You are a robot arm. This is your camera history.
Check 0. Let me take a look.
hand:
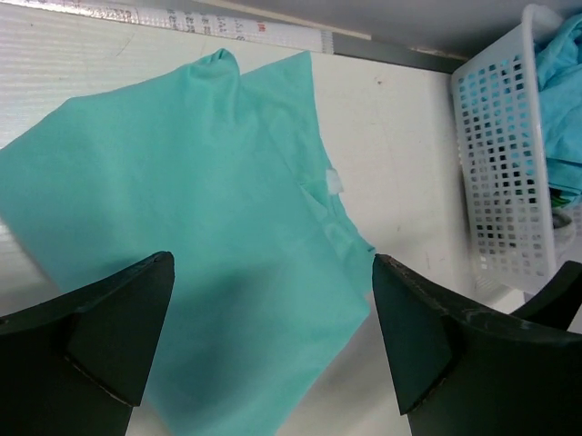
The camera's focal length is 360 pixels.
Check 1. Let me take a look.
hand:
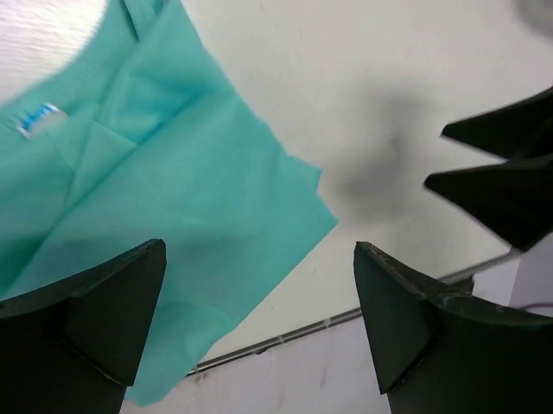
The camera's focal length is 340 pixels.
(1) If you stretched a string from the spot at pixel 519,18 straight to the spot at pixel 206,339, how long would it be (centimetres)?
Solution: 57.2 cm
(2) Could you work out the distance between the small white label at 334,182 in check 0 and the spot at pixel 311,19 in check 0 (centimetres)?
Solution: 15.4 cm
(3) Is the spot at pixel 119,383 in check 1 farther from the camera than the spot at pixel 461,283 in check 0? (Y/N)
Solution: N
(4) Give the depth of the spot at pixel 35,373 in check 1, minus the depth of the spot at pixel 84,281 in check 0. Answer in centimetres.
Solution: -11.5 cm
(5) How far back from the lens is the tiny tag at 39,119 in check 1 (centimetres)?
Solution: 19.5 cm
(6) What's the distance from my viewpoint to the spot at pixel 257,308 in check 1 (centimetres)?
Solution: 33.5 cm
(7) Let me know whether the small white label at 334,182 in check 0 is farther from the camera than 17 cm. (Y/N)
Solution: Y
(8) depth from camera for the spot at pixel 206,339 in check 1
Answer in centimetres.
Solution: 27.4 cm
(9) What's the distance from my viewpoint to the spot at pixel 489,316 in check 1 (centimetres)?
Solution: 6.8 cm
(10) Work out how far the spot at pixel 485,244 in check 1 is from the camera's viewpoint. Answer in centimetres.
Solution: 58.4 cm
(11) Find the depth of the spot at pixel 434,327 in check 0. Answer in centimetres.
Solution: 8.7 cm
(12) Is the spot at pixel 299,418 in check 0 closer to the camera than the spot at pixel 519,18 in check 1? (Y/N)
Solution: Y
